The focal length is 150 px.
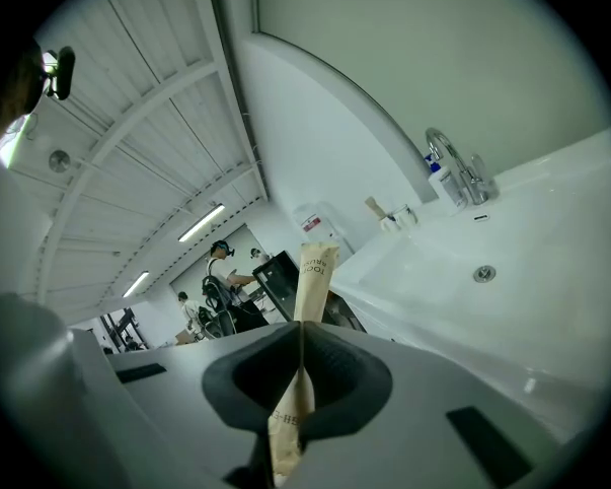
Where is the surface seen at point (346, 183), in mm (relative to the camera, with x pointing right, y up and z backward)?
(269, 408, -957)

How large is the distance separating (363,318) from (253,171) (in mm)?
3357

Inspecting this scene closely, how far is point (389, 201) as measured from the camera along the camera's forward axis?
71.9 cm

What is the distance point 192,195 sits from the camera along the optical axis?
7.978ft

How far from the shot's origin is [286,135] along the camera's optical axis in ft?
3.927

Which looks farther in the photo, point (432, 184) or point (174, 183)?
point (174, 183)

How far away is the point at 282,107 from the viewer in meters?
0.927

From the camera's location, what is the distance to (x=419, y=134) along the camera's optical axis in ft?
1.575

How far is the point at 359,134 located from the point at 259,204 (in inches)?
151.69

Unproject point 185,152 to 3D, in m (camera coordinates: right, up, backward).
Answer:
(-1.630, 1.248, -1.589)

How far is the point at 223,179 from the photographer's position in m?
2.597

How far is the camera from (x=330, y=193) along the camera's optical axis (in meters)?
1.235

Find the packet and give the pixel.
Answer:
[315,278]

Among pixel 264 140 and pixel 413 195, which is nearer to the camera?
pixel 413 195

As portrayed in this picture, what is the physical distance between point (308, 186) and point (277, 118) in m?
0.711

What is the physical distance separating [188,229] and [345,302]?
3150 millimetres

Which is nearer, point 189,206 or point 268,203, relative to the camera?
point 189,206

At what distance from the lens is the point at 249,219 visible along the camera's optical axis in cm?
403.4

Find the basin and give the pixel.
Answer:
[531,239]
